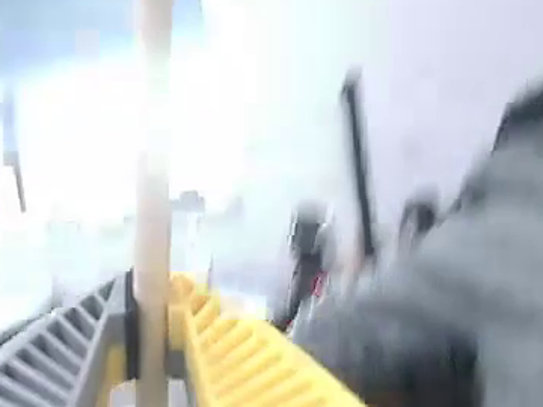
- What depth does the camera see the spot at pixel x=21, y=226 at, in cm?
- ~214.8 cm
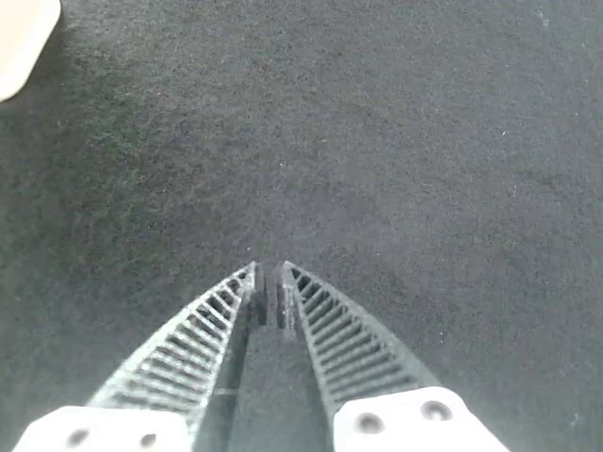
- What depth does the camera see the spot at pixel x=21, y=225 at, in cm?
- ~17.1 cm
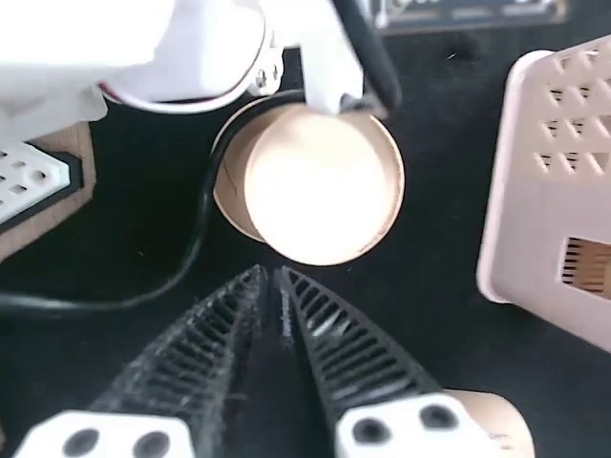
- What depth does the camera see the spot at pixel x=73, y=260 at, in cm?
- ~20.6 cm
